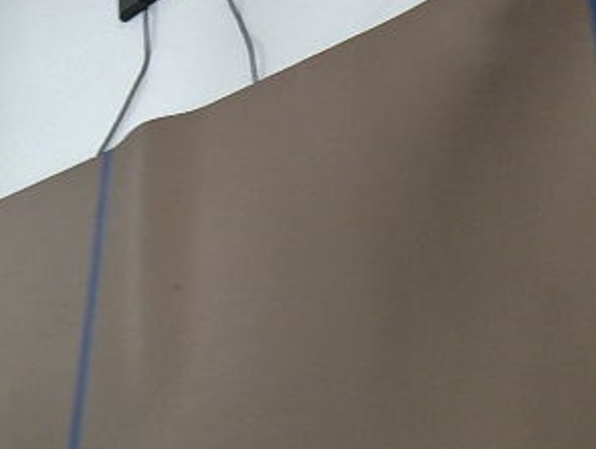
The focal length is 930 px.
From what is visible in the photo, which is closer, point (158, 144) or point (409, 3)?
point (158, 144)

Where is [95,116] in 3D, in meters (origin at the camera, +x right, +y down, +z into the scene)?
(-0.217, -0.116, 1.003)

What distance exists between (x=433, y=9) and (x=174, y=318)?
272 millimetres

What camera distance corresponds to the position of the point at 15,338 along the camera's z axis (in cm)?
74.8

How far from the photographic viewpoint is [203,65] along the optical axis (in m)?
0.93

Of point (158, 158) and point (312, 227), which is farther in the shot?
point (158, 158)

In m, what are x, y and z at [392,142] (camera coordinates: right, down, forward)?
(0.060, -0.052, 0.607)

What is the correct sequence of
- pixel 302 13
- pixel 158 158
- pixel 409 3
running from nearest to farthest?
1. pixel 158 158
2. pixel 409 3
3. pixel 302 13

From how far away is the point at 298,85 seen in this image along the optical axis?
2.230 ft

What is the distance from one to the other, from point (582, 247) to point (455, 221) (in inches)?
3.11

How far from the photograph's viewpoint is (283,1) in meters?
0.90

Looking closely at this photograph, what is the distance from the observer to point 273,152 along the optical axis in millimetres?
667

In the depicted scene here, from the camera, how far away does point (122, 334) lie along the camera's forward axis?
677 mm

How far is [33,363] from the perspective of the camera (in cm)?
72.4

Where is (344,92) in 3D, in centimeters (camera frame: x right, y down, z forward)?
(3.1, -9.0, 65.1)

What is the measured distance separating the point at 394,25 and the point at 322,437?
28.4 centimetres

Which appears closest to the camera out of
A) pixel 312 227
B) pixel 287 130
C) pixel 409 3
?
pixel 312 227

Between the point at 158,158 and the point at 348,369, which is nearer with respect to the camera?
the point at 348,369

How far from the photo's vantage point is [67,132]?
1.02m

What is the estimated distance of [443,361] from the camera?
1.706 feet

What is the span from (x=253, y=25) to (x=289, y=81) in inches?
9.66

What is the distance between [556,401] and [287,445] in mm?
164

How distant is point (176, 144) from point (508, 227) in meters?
0.30
